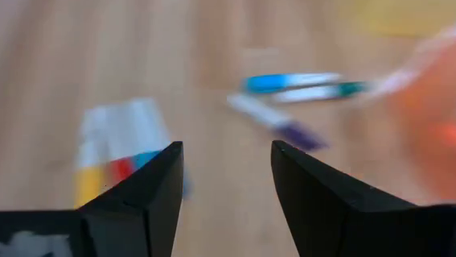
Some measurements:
### What's the biggest dimension of the marker located at column 270, row 117?
Options: 87 mm | 184 mm
87 mm

